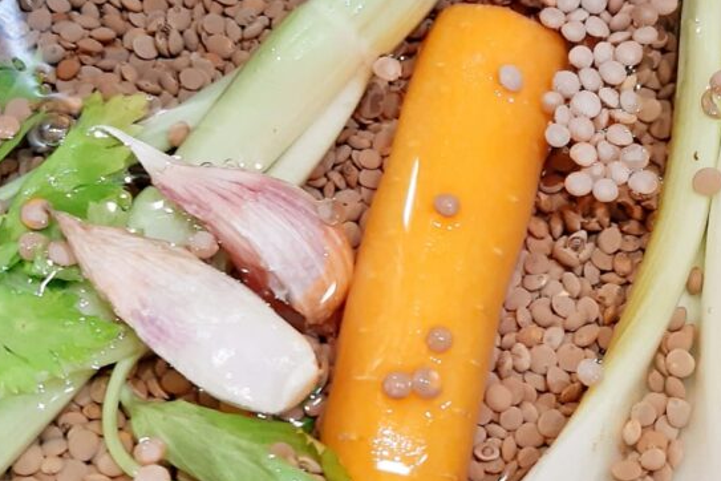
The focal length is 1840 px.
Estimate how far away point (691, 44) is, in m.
0.34
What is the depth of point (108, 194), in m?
0.32
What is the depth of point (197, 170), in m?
0.31
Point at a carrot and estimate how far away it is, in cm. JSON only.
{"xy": [387, 355], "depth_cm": 30.6}
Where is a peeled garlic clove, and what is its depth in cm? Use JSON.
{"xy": [198, 318], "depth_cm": 30.1}
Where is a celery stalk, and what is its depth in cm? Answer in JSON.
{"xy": [360, 5], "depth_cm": 33.2}
